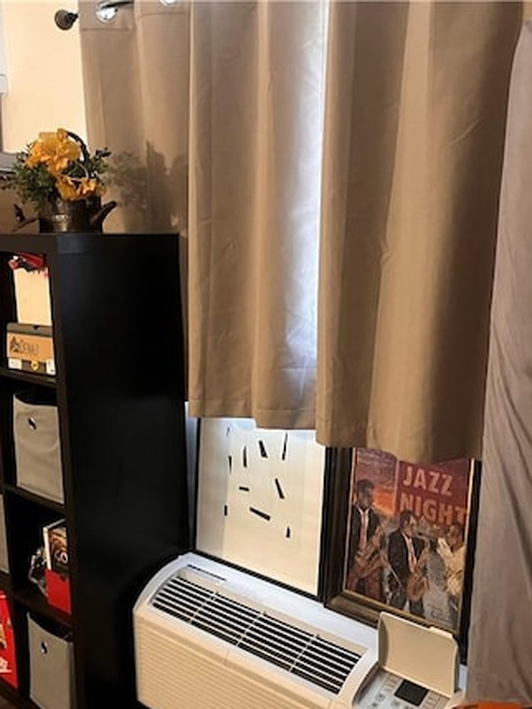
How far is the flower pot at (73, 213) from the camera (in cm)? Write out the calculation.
Edge pixels: (39, 216), (111, 213)
Actual span ~ 15.2 cm
Span in the image = sqrt((111 - 39)**2 + (216 - 213)**2) = 72 px
Focal length ~ 810 px
Distance = focal length * actual span / span in the image = 810 * 15.2 / 72 = 171.0 cm
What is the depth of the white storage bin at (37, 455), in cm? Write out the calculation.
Edge pixels: (17, 394), (63, 503)
Actual span ~ 26.2 cm
Span in the image = sqrt((63 - 17)**2 + (503 - 394)**2) = 118 px
Distance = focal length * actual span / span in the image = 810 * 26.2 / 118 = 179.8 cm
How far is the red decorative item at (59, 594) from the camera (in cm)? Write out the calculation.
Edge pixels: (46, 569), (70, 614)
Actual span ~ 11.8 cm
Span in the image = sqrt((70 - 46)**2 + (614 - 569)**2) = 51 px
Distance = focal length * actual span / span in the image = 810 * 11.8 / 51 = 187.4 cm
